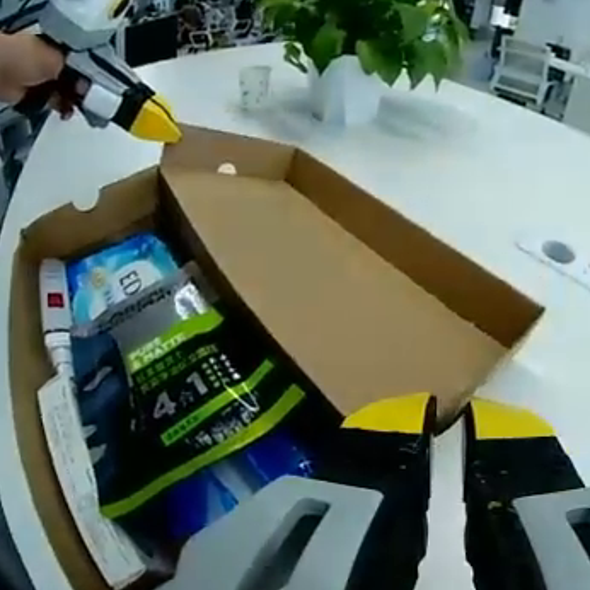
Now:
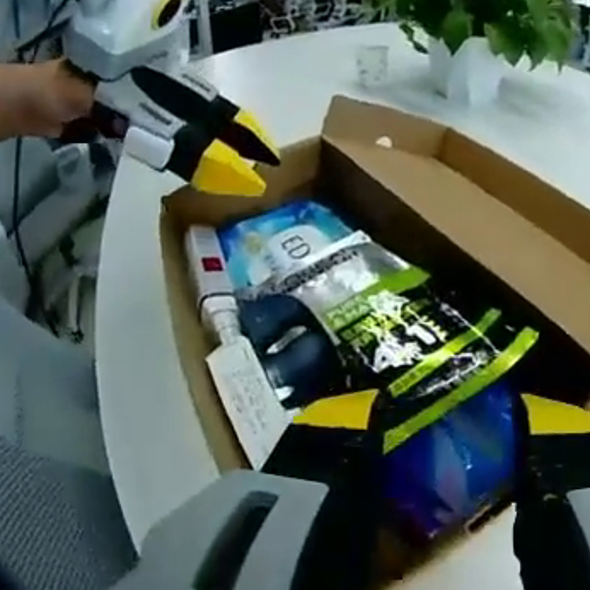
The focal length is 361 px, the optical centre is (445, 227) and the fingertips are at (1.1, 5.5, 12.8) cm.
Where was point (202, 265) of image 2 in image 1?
[47, 300]
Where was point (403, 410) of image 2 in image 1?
[168, 460]
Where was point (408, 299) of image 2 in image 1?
[196, 345]
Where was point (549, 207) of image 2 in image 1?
[389, 236]
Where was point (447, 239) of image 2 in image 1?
[230, 284]
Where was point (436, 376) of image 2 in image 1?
[203, 428]
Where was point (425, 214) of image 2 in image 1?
[219, 252]
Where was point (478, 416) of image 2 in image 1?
[243, 469]
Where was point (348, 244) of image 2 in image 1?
[167, 283]
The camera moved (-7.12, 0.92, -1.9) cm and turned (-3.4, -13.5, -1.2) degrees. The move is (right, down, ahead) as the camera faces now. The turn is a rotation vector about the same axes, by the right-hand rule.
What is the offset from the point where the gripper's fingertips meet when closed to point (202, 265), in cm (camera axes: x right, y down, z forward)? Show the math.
Match in image 1: (47, 300)
Lens distortion: too large to triangulate
Depth by eye ≈ 20.9 cm
Right of the camera ≈ -16.9 cm
Down from the camera ≈ 2.6 cm
From the fingertips = (right, down, depth) − fingertips = (-16.9, 2.6, 20.9) − (1.1, 5.5, 12.8) = (-18.0, -2.9, 8.1) cm
If I closed now, would that point be between the fingertips? no
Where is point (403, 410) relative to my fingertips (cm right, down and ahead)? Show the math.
Match in image 1: (168, 460)
Lens distortion: too large to triangulate
Depth by eye ≈ 13.9 cm
Right of the camera ≈ -1.8 cm
Down from the camera ≈ 7.8 cm
From the fingertips = (right, down, depth) − fingertips = (-1.8, 7.8, 13.9) − (1.1, 5.5, 12.8) = (-2.9, 2.3, 1.1) cm
If I closed now, would that point be between the fingertips? no
